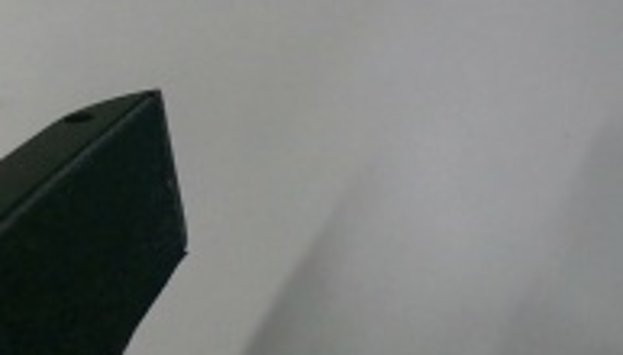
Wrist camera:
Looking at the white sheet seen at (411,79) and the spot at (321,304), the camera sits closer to the spot at (321,304).
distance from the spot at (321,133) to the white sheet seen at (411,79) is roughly 2.4 centimetres
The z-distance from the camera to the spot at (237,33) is 16.5 centimetres.
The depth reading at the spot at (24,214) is 7.0 centimetres.
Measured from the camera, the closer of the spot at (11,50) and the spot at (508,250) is the spot at (508,250).
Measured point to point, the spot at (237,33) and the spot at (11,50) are 5.0 centimetres apart.
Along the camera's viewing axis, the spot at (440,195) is 13.9 centimetres out.
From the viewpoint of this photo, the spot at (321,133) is 14.9 centimetres away.
